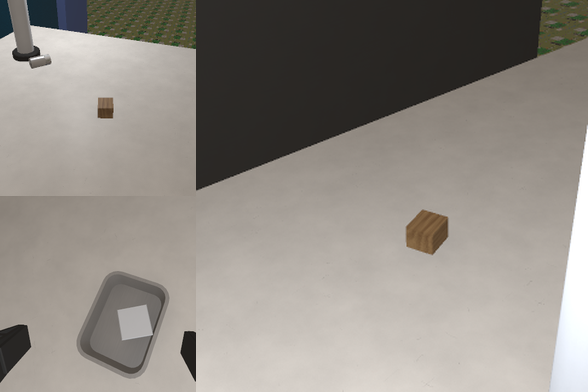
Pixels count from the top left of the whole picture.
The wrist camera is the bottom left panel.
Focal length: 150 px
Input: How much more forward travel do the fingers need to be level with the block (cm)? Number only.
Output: 7.6
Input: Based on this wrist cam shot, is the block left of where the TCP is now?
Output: No
